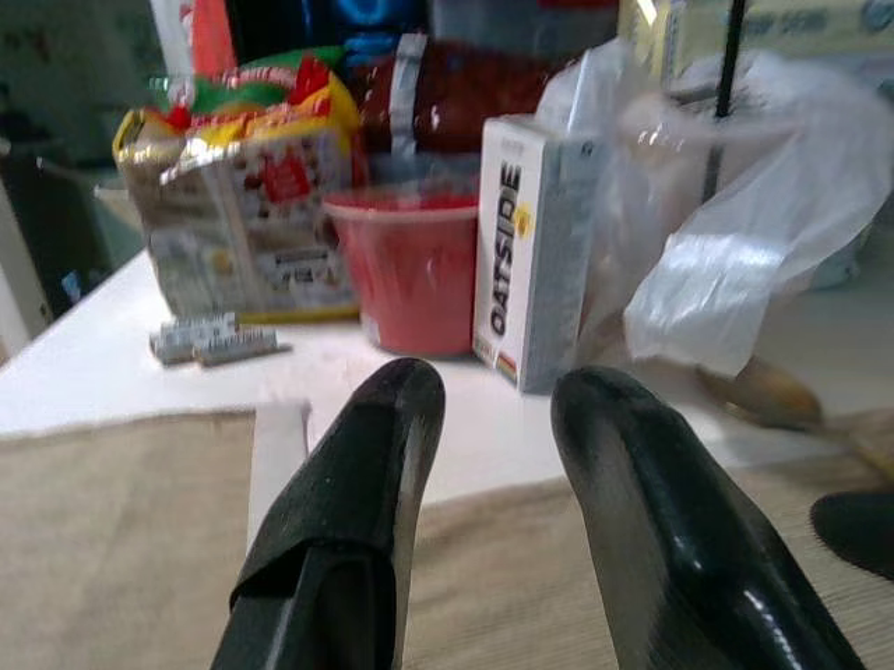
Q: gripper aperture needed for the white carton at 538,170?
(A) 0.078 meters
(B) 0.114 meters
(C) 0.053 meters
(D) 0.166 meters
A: (C) 0.053 meters
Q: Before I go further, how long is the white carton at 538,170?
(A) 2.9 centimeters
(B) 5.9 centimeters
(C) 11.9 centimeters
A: (C) 11.9 centimeters
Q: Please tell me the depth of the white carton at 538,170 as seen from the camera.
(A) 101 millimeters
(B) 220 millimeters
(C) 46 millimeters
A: (B) 220 millimeters
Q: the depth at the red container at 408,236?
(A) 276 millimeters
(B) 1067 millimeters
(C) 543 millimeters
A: (A) 276 millimeters
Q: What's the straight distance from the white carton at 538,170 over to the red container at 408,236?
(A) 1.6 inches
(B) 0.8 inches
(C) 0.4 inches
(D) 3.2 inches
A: (D) 3.2 inches
